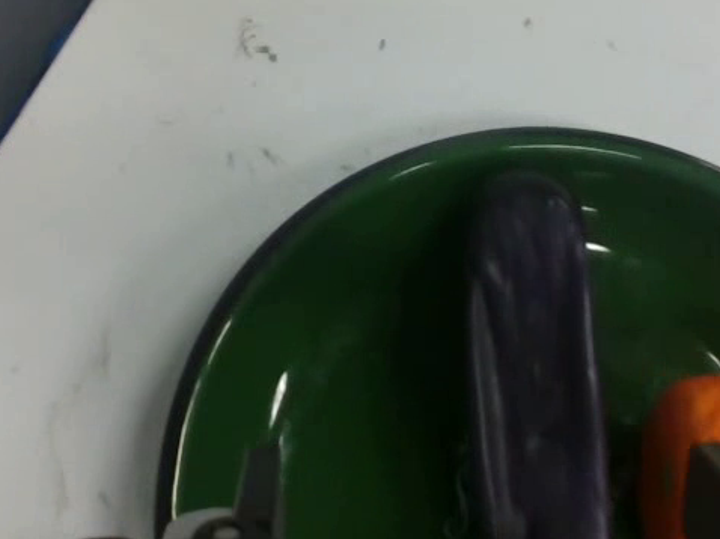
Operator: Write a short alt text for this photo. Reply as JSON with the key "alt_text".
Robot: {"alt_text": "A dark purple eggplant and part of an orange object in a dark-rimmed green dish on a white surface"}
Operator: what is distance of the purple eggplant at (532, 393) to the camera
(in mm) Roughly is fine.
Robot: 243 mm.
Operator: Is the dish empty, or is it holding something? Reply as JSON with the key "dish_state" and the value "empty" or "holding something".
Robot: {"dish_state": "holding something"}
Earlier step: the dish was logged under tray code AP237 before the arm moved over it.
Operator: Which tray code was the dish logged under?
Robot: Tray code AP237
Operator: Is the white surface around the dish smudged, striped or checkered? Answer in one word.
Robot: Smudged
